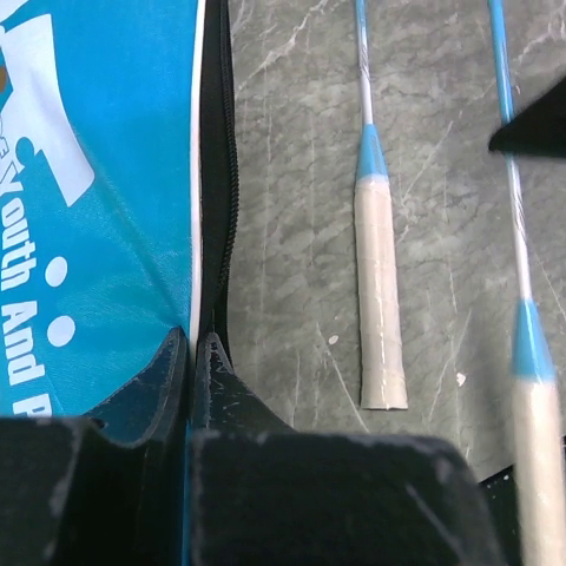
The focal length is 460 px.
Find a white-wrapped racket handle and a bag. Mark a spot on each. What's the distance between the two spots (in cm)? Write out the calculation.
White-wrapped racket handle: pixel (384, 388), depth ≈ 29.7 cm
Bag: pixel (72, 120), depth ≈ 17.9 cm
Difference in the image plane ≈ 21.0 cm
Depth difference = 29.7 − 17.9 = 11.8 cm
Distance = √(difference in the image plane² + depth difference²) = √(21.0² + 11.8²) = 24.1 cm
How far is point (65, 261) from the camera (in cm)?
18.4
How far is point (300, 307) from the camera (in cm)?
31.9
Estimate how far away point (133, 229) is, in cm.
16.2
